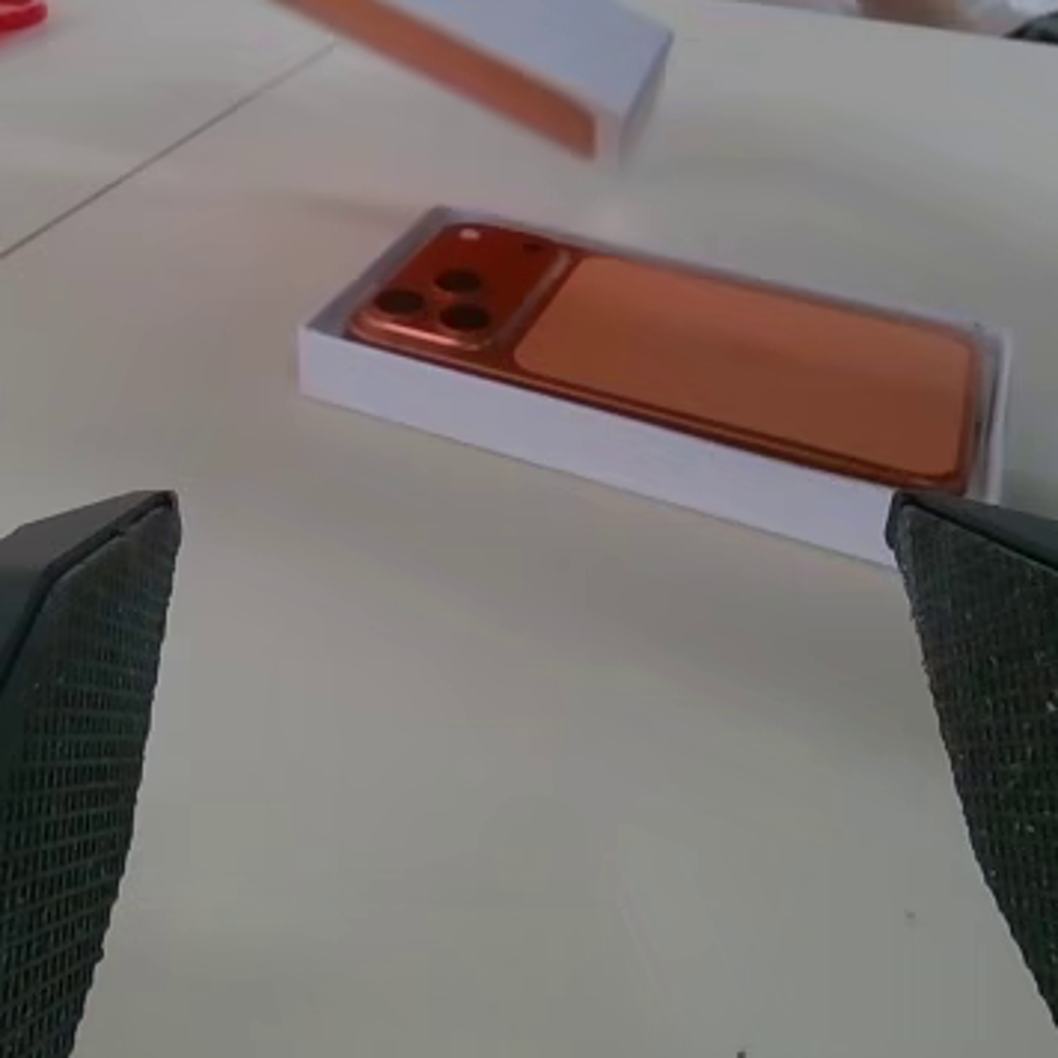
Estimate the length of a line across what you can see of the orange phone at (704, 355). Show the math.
True size ≈ 15.8 cm
Edge pixels: (383, 281), (980, 420)
Apparent size = √((980 − 383)² + (420 − 281)²) = 613 px
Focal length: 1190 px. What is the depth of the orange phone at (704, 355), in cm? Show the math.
Distance = focal length × true size ÷ apparent size = 1190 × 15.8 ÷ 613 = 30.7 cm
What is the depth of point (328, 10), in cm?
36.2
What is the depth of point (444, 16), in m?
0.330
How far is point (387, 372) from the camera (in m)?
0.309
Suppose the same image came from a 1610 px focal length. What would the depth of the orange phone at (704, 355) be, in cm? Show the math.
Distance = focal length × true size ÷ apparent size = 1610 × 15.8 ÷ 613 = 41.5 cm
